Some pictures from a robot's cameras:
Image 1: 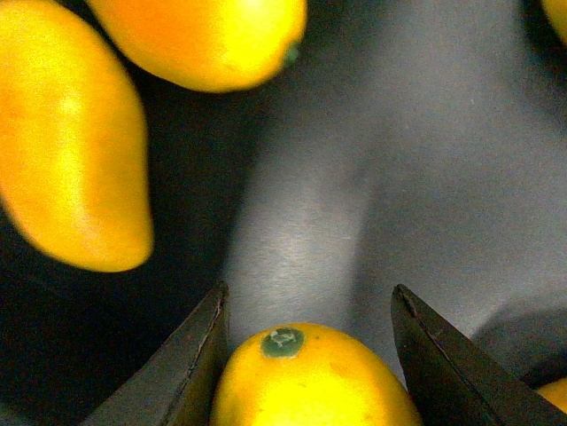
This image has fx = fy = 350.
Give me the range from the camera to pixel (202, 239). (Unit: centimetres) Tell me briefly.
Roughly 17.1 cm.
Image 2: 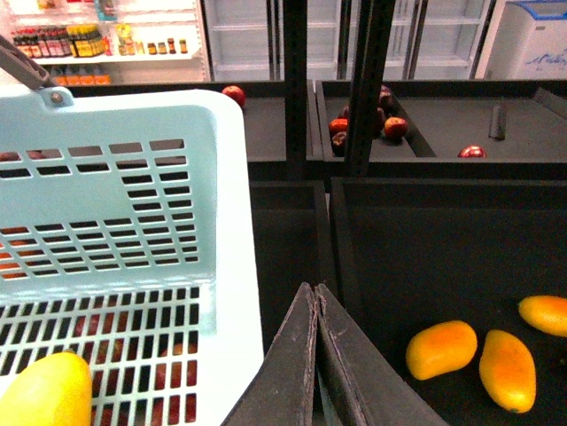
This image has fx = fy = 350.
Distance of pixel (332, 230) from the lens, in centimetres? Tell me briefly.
Depth: 76.7 cm.
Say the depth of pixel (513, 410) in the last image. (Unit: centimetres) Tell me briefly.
Around 46.0 cm.
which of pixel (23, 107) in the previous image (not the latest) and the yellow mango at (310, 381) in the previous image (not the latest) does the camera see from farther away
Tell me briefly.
I think pixel (23, 107) in the previous image (not the latest).
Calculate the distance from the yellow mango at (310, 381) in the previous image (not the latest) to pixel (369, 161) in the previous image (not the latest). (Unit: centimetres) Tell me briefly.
Estimated: 10.9 cm.
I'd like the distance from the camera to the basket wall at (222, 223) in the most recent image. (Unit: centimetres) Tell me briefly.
The camera is 18.8 cm from the basket wall at (222, 223) in the most recent image.
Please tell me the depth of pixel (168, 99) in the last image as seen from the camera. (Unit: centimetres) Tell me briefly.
The camera is 25.6 cm from pixel (168, 99) in the last image.
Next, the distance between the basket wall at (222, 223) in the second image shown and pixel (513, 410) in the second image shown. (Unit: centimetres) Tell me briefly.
49.9 cm
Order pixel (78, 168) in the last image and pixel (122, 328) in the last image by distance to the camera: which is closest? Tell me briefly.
Pixel (78, 168) in the last image sits closer.
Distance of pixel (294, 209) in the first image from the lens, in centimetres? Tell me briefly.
It's roughly 16.5 cm from the lens.
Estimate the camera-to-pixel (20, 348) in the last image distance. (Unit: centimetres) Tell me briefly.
That's 32.8 cm.
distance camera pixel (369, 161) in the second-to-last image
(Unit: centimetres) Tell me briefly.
Close to 15.6 cm.
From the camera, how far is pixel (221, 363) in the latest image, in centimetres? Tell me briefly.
Roughly 13.4 cm from the viewpoint.
